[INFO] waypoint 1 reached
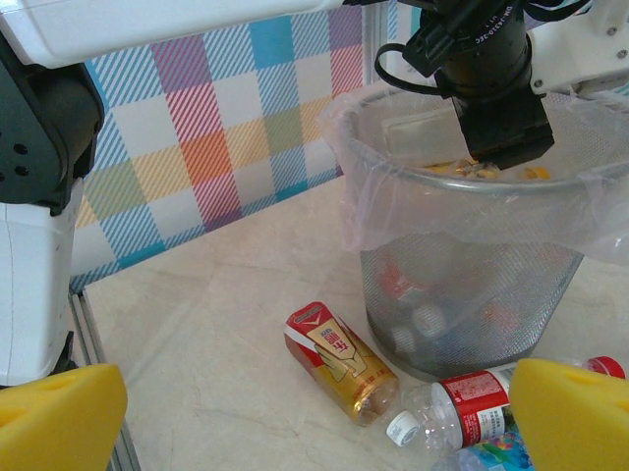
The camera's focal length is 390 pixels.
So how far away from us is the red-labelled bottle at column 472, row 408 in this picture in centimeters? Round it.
~36 centimeters.
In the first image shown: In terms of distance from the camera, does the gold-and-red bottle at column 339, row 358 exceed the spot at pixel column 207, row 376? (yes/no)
No.
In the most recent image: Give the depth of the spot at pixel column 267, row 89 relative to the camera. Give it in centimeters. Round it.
~74 centimeters.
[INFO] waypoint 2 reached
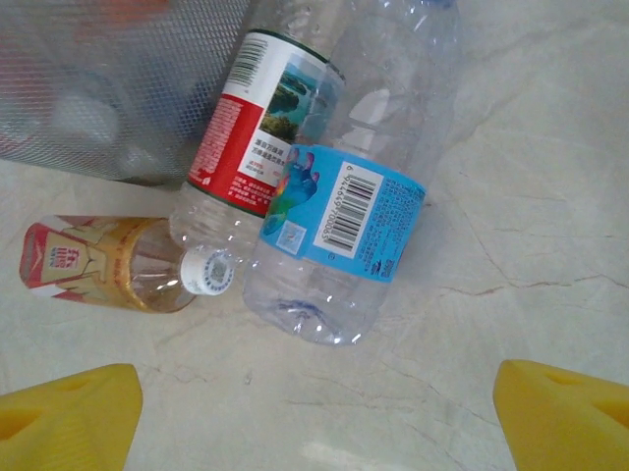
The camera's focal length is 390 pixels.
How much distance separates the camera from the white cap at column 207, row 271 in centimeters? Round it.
~23 centimeters.
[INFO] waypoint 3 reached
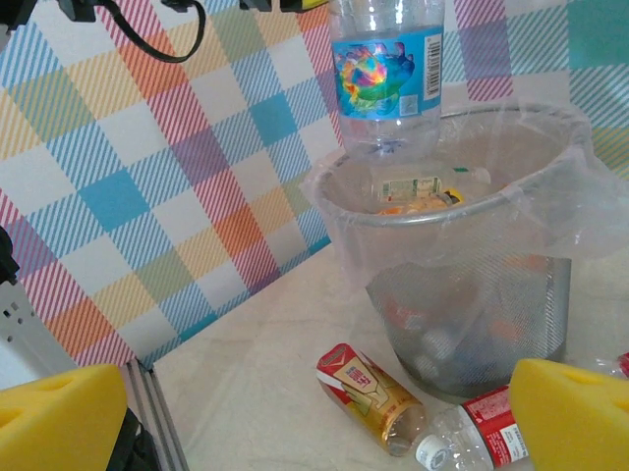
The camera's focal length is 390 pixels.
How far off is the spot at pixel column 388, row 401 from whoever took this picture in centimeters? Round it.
~42 centimeters.
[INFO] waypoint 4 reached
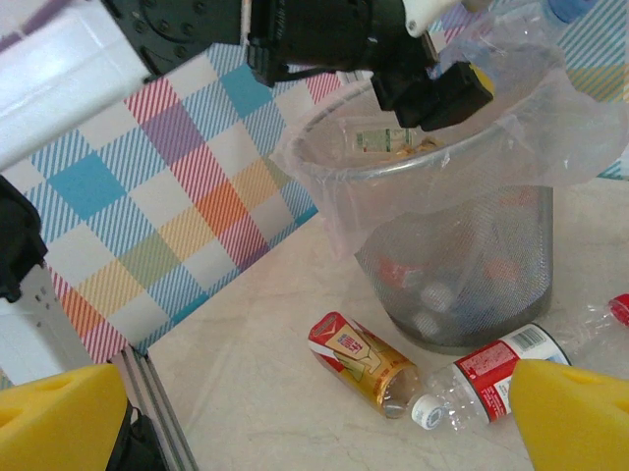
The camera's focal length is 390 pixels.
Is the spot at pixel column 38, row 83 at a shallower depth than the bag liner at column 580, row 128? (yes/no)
Yes.
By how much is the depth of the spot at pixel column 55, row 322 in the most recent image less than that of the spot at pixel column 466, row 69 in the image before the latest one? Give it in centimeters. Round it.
33 centimeters.
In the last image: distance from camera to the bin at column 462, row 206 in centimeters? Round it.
~32 centimeters.
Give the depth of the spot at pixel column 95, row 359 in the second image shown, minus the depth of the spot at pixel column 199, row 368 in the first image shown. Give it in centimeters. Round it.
-15 centimeters.
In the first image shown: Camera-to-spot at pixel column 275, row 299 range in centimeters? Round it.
~58 centimeters.
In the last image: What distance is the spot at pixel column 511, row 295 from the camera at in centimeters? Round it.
~40 centimeters.
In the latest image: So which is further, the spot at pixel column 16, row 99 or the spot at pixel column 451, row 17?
The spot at pixel column 451, row 17.
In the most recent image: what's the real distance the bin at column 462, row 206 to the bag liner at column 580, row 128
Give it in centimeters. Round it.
~10 centimeters.
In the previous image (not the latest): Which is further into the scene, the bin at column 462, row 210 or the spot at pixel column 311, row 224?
The spot at pixel column 311, row 224.
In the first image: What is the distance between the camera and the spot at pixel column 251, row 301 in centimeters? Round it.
~58 centimeters.
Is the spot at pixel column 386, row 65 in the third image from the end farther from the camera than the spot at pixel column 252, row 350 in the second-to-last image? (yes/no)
No.
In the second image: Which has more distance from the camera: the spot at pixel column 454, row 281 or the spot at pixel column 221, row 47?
The spot at pixel column 221, row 47.
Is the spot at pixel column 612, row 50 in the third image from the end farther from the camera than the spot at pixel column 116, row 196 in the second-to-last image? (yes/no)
No.
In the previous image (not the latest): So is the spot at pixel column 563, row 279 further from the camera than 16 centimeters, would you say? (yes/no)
Yes.
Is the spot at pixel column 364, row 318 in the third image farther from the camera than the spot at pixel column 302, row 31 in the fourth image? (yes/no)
Yes.
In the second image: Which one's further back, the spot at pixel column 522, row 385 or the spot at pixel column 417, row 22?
The spot at pixel column 417, row 22.
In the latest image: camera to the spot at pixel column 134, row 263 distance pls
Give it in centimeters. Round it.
~73 centimeters.
